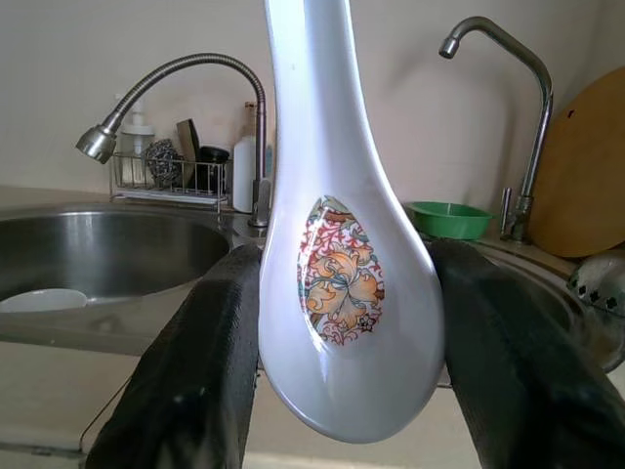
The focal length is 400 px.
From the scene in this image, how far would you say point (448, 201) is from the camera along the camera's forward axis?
0.76 meters

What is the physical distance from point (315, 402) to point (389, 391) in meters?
0.02

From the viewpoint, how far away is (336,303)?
10.5 centimetres

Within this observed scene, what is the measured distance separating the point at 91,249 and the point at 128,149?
0.19 meters

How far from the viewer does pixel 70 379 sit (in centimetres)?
23.4

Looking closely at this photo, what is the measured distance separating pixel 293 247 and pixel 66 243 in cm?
66.3

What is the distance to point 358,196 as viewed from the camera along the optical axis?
10.0 cm

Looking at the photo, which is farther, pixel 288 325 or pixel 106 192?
pixel 106 192

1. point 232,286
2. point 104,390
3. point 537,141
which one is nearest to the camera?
point 232,286

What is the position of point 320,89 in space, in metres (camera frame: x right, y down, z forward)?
(0.002, -0.033, 0.092)

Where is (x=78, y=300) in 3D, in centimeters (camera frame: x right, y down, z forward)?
(-36.0, 10.7, 61.1)

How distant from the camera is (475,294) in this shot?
0.07 meters

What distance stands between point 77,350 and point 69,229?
0.46 metres

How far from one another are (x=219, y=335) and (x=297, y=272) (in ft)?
0.15

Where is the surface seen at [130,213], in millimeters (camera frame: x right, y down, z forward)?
(-311, -31, 678)

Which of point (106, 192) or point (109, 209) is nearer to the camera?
point (109, 209)

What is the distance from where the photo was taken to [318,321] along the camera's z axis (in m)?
0.11

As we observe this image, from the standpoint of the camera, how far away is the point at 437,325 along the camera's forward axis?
0.295 feet

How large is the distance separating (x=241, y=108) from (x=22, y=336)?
55.1 cm

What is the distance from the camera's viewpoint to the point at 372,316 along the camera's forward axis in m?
0.10

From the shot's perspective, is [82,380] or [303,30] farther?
[82,380]

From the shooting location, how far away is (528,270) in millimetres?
544

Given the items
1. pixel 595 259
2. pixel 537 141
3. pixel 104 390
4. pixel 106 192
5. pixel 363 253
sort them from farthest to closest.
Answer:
pixel 106 192 → pixel 537 141 → pixel 595 259 → pixel 104 390 → pixel 363 253
